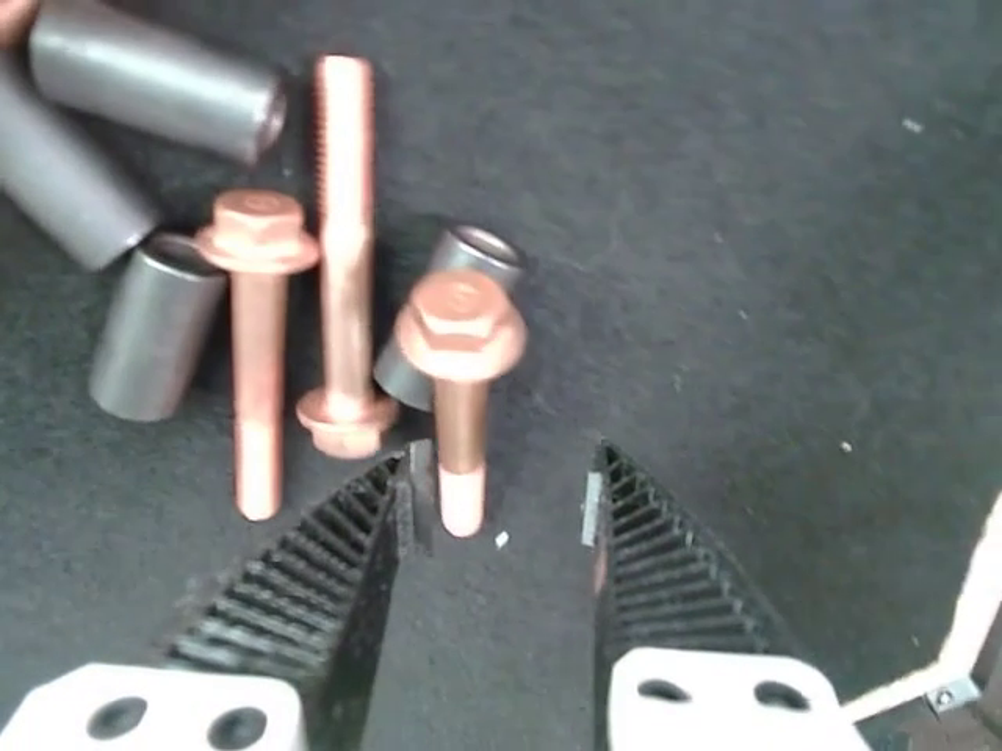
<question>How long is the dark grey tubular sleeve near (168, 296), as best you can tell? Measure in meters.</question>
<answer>0.037 m.</answer>
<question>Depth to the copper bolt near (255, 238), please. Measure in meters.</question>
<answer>0.120 m.</answer>
